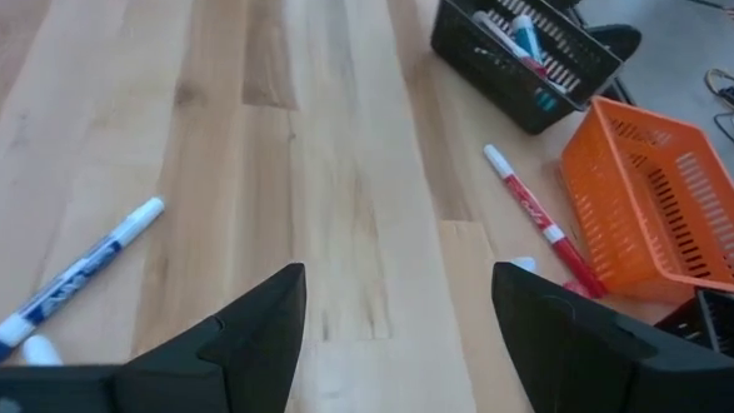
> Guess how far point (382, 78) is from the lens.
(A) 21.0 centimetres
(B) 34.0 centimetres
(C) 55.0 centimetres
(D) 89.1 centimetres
(B) 34.0 centimetres
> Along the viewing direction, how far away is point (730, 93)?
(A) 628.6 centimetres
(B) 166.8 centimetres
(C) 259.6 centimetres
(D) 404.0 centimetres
(C) 259.6 centimetres
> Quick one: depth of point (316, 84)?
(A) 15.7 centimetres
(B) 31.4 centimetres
(B) 31.4 centimetres
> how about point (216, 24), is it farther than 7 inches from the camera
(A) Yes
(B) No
(A) Yes
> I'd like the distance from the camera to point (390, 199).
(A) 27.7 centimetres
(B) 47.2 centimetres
(A) 27.7 centimetres
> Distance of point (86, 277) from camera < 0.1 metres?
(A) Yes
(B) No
(B) No
